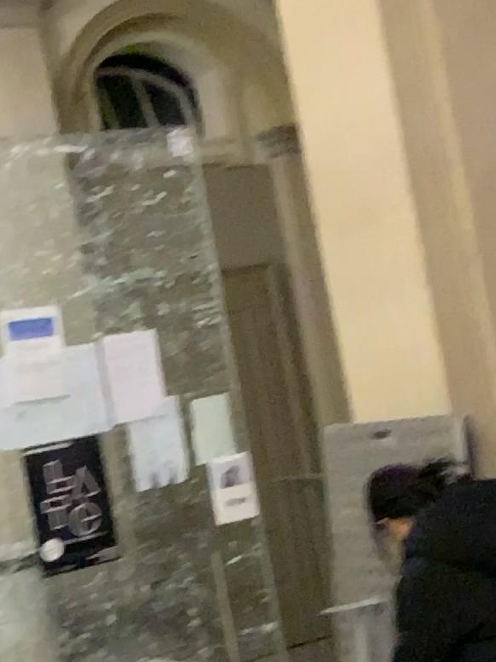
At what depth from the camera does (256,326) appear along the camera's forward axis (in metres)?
4.97

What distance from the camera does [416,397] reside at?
4.89m

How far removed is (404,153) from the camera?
15.6 ft

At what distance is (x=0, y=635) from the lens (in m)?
4.19

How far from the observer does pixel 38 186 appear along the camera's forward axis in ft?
14.6

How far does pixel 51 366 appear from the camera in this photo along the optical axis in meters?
4.39

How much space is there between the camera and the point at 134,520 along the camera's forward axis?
14.9ft

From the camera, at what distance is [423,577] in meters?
3.09
